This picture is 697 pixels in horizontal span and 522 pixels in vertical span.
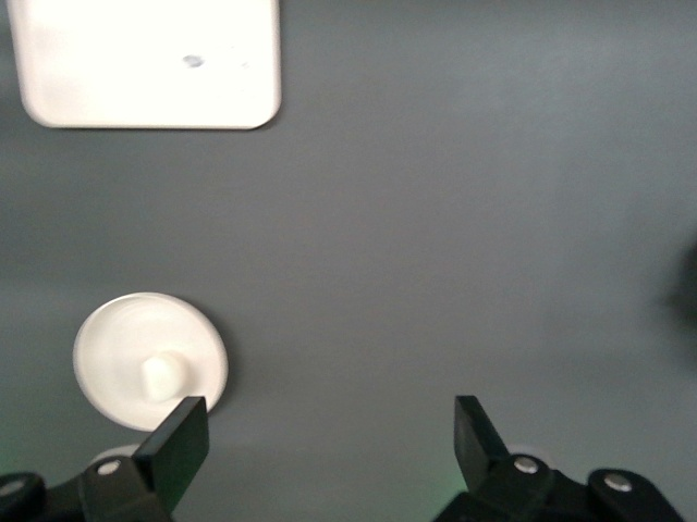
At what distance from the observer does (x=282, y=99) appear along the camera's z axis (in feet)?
1.718

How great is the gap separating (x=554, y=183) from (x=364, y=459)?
475 millimetres

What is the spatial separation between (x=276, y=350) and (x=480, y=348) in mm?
288

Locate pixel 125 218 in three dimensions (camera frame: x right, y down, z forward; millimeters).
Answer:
(-297, -59, 551)

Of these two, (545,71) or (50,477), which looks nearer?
(545,71)

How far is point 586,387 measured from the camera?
0.608 m

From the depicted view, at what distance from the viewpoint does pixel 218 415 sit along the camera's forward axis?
0.609 meters

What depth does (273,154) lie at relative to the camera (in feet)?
1.762

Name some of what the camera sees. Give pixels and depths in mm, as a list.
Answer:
- tray (147, 64): 509 mm
- plate (108, 336): 574 mm
- bun (162, 375): 547 mm

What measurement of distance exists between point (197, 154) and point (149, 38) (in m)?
0.145

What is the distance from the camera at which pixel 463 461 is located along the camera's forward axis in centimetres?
13.7

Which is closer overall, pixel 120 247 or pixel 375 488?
pixel 120 247

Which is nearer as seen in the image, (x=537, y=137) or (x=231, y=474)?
(x=537, y=137)

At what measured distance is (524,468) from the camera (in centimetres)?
10.2

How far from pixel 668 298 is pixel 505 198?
0.276 m

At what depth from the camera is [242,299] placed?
0.575m

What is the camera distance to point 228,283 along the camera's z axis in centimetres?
57.0

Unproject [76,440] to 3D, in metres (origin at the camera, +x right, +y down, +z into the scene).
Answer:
(-0.404, 0.263, 0.613)
